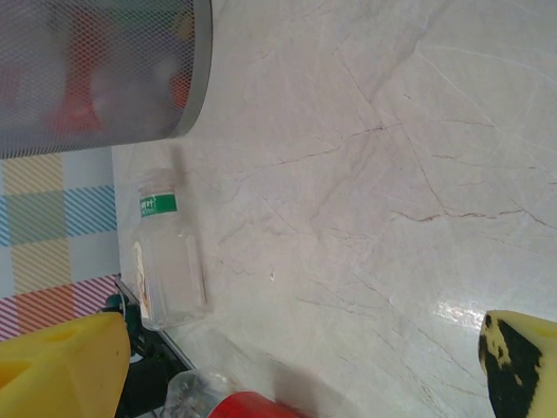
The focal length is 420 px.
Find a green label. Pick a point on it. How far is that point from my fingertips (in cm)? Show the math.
Where the fingertips would meet: at (302, 333), depth ≈ 9.3 cm
Green label: at (154, 204), depth ≈ 42.7 cm
Forward = object depth - fingertip depth = 42.7 - 9.3 = 33.4 cm
Right of the fingertips ≈ -14.7 cm
Down from the fingertips ≈ -0.7 cm
Total distance = √(forward² + right² + down²) = √(33.4² + (-14.7)² + (-0.7)²) = 36.5 cm
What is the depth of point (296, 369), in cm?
31.0
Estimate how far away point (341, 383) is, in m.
0.268
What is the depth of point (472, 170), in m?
0.182
